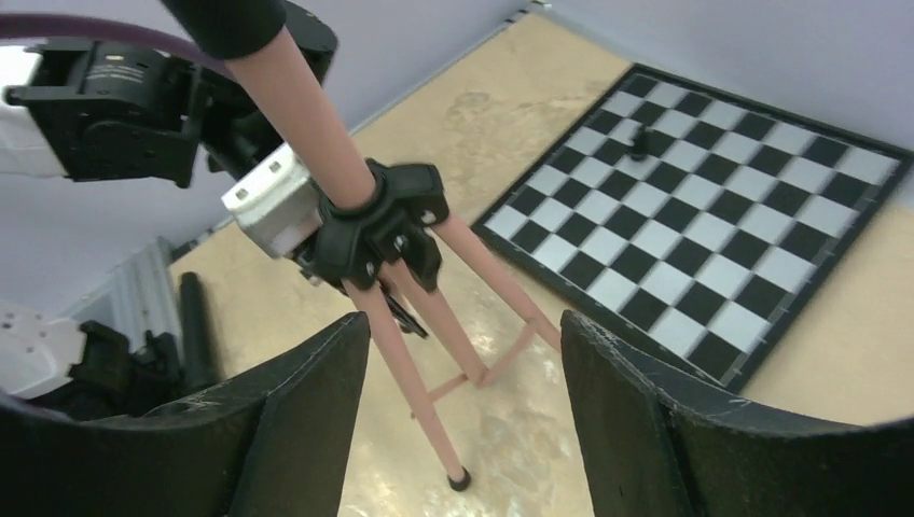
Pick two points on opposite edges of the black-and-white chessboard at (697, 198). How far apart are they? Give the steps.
Actual size ≈ 32.0 cm
Opposite edges: (586, 113), (816, 288)
Apparent size = √((816 − 586)² + (288 − 113)²) = 289 px
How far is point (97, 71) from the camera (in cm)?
25.7
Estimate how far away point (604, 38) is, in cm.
67.9
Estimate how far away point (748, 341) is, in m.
0.396
